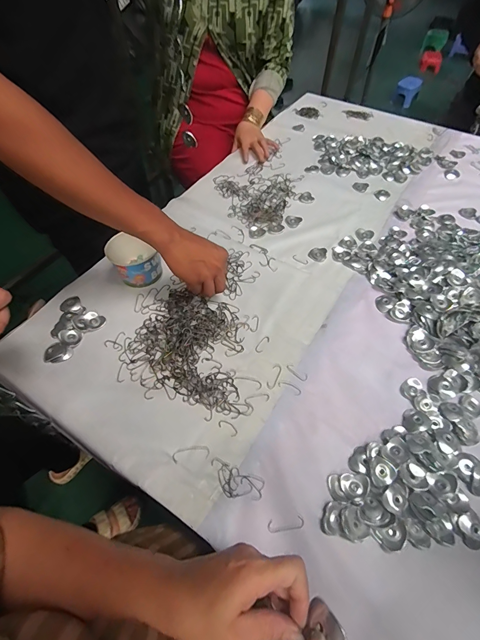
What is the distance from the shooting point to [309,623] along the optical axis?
0.26 meters

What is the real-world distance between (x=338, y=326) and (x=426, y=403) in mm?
175

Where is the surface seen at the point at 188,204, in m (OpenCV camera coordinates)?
(-0.122, -0.275, 0.772)

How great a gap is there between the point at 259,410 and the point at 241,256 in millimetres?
321

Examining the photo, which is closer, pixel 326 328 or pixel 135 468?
pixel 135 468

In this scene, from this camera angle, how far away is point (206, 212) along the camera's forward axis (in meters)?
0.75

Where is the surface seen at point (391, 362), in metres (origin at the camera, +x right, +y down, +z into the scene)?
(0.246, 0.068, 0.524)

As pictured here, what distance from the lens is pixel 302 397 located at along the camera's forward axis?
1.612 ft

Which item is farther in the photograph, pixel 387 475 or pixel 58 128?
pixel 387 475

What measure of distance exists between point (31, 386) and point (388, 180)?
88.5 centimetres

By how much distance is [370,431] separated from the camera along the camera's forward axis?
464mm

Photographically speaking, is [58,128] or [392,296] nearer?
[58,128]

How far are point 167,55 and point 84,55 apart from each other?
1.901ft

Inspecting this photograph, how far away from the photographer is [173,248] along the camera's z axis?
0.49 m

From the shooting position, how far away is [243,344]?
547 mm

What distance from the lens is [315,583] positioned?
36.5 cm

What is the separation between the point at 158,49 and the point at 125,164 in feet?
1.88

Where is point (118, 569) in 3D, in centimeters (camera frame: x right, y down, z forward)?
(-10.0, 20.5, 26.6)

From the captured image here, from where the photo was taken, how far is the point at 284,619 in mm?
256

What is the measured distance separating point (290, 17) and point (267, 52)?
0.10 meters

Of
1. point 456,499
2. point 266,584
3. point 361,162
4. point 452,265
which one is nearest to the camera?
point 266,584

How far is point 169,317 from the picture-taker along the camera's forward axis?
573 mm

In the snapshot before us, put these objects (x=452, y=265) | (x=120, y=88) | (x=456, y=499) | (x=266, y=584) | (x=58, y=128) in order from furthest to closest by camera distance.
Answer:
(x=452, y=265)
(x=120, y=88)
(x=456, y=499)
(x=58, y=128)
(x=266, y=584)
